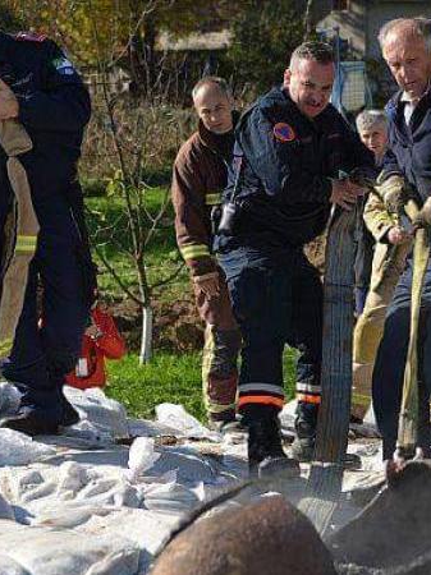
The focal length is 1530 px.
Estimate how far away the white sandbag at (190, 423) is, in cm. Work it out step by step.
Edges: (159, 404), (215, 441)
Actual span: about 31.3 cm
Span in pixels = sqrt((215 - 159)^2 + (441 - 404)^2) = 67 px
Distance = focal length * actual span / span in pixels = 1530 * 31.3 / 67 = 714.8 cm
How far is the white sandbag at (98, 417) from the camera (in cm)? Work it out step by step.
Edges: (67, 389), (129, 429)
Actual span: about 32.6 cm
Span in pixels = sqrt((129 - 67)^2 + (429 - 389)^2) = 74 px
Distance = focal length * actual span / span in pixels = 1530 * 32.6 / 74 = 674.0 cm
